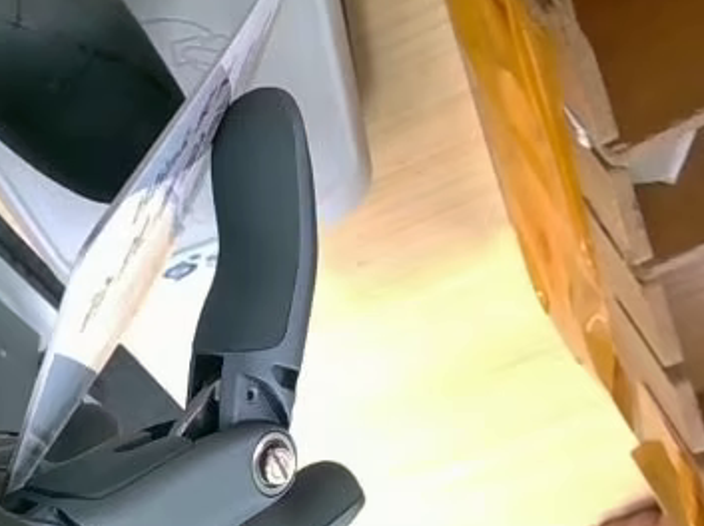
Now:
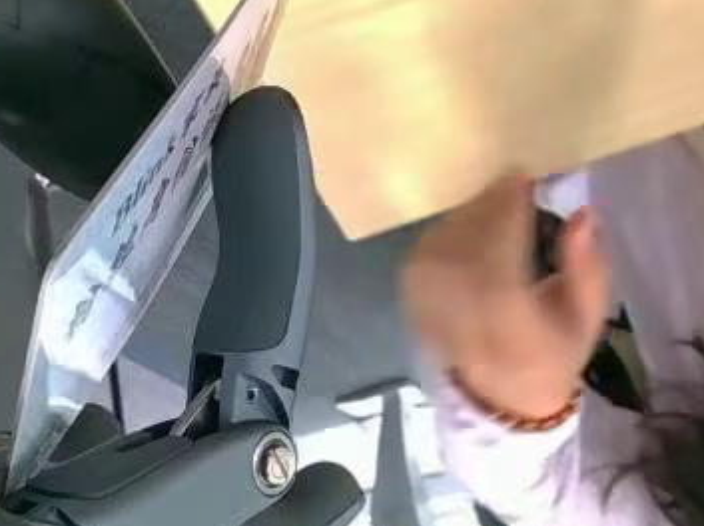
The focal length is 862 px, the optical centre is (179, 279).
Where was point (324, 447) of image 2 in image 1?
out of view
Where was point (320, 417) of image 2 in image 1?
out of view
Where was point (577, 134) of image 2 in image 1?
[590, 524]
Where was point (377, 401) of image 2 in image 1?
out of view
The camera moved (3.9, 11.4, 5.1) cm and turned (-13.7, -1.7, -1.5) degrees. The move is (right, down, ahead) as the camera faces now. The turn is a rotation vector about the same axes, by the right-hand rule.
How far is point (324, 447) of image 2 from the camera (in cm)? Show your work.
Same point in image 1: out of view, so can't triangulate
Estimated depth ≈ 408.4 cm
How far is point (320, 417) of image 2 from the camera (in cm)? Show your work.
Same point in image 1: out of view, so can't triangulate
Estimated depth ≈ 362.5 cm
